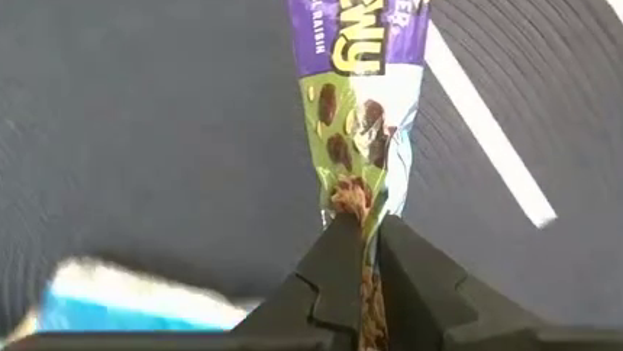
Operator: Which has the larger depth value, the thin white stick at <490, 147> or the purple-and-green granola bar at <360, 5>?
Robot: The thin white stick.
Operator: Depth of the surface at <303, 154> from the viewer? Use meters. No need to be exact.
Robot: ~0.19 meters.
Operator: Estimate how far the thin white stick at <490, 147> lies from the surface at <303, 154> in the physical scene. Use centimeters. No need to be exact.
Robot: ~8 centimeters.
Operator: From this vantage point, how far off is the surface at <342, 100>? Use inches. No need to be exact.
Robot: ~4 inches.
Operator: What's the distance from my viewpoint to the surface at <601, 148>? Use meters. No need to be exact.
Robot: ~0.19 meters.
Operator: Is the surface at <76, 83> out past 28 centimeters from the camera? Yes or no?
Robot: No.
